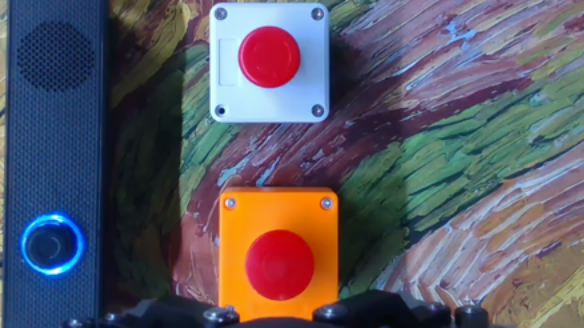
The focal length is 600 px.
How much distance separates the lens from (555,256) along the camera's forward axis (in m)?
0.44

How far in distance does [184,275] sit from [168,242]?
0.03m

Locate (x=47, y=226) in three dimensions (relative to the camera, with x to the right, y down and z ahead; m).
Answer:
(-0.148, 0.037, 0.366)

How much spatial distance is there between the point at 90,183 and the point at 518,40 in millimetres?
307

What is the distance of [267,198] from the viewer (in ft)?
1.20

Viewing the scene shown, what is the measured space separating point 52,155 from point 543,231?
1.101 ft

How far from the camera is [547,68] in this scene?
429 millimetres

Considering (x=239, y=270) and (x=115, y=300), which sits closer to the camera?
(x=239, y=270)

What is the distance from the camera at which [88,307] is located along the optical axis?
373mm

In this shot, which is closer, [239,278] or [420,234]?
[239,278]

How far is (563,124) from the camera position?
0.43 meters

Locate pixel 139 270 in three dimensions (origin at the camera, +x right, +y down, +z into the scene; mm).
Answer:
(-107, 74, 427)

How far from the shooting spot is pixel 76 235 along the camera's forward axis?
1.212ft

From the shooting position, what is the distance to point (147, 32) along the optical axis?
0.42m

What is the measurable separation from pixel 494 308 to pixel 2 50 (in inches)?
15.38

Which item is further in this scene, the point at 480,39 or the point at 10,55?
the point at 480,39

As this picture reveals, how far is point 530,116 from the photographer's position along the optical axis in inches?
16.95

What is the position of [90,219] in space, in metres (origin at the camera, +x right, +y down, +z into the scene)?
(-0.123, 0.034, 0.370)

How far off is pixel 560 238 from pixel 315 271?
190 millimetres

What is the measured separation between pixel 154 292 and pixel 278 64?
19.7 cm

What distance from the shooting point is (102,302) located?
0.38 meters
